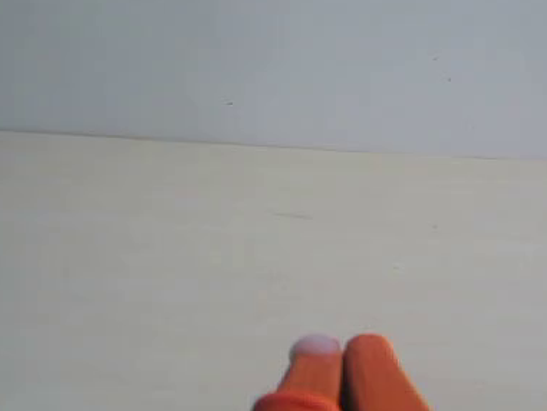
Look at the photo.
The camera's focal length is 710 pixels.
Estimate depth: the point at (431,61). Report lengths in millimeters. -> 633mm
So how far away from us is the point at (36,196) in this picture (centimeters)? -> 60.1cm
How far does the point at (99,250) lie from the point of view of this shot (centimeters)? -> 53.0cm
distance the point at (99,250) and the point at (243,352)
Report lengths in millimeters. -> 157mm
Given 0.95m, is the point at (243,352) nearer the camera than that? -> yes
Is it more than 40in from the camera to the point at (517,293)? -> no
